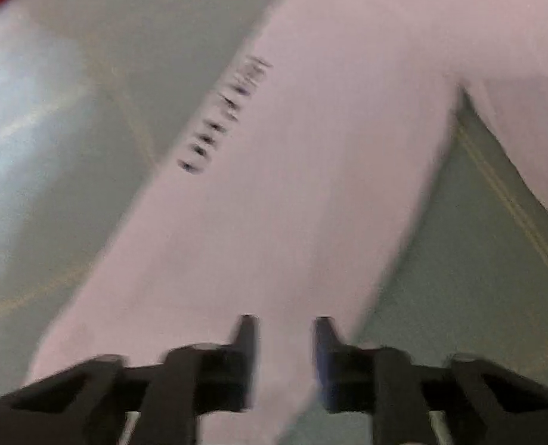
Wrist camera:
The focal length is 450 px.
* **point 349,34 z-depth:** 25.6 centimetres
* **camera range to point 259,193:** 21.6 centimetres
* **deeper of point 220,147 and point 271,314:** Point 220,147
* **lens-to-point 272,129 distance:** 23.3 centimetres
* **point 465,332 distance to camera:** 16.8 centimetres
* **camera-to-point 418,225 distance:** 19.3 centimetres
